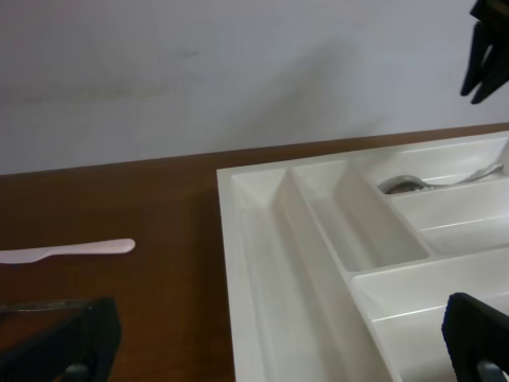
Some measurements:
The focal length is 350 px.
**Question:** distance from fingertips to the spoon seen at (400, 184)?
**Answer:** 40.6cm

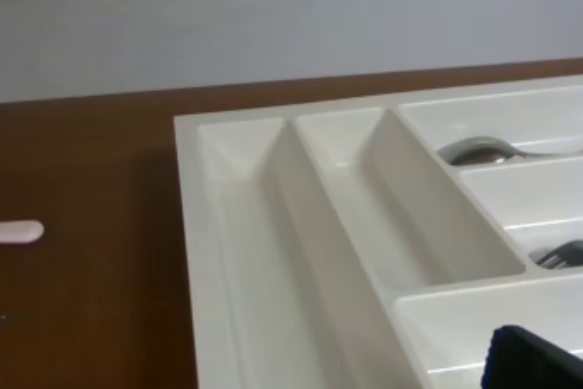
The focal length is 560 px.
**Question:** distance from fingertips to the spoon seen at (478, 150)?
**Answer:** 40.9cm

